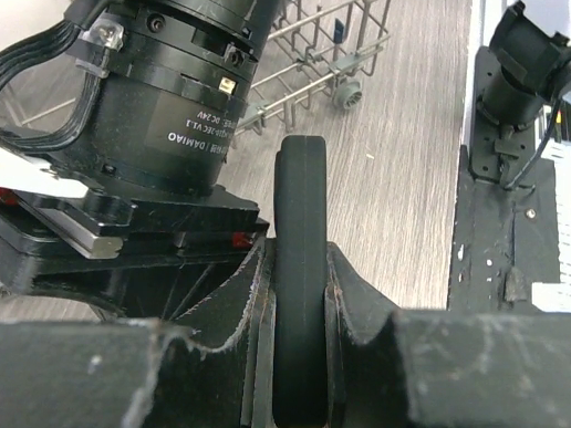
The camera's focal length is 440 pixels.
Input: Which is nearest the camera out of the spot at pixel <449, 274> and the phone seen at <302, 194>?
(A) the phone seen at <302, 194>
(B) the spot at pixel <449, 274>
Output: A
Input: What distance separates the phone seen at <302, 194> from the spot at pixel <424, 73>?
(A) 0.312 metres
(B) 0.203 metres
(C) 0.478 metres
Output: C
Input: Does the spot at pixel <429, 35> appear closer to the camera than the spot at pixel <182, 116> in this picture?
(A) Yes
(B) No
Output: B
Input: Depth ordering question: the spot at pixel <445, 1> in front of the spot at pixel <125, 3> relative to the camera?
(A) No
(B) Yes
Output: A
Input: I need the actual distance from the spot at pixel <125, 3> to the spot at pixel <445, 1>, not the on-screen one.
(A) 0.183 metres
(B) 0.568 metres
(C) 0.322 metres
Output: B
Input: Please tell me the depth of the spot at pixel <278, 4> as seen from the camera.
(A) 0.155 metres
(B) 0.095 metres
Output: A
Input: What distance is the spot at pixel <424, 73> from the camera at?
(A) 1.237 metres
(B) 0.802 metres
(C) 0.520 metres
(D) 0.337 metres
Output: C
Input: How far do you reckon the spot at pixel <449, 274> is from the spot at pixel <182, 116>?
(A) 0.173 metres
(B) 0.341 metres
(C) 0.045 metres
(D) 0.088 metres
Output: B
